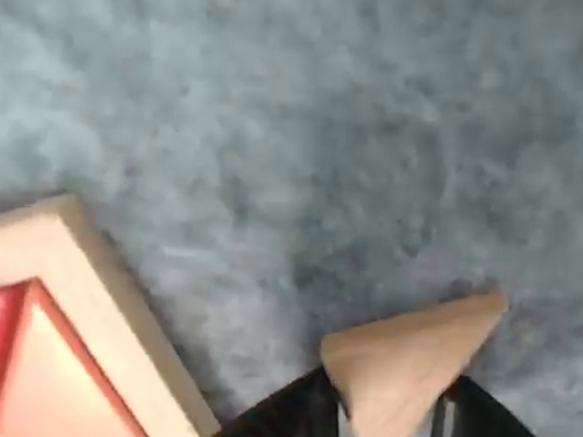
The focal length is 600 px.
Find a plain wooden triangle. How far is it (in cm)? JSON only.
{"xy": [408, 352], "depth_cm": 11.5}
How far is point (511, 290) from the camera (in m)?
0.120
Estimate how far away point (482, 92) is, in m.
0.098
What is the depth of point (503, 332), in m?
0.127
